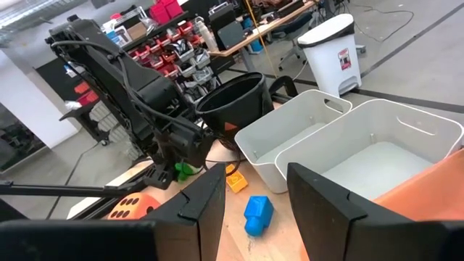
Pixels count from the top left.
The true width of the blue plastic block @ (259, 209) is 4.2 cm.
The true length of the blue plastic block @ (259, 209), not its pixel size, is 6.2 cm.
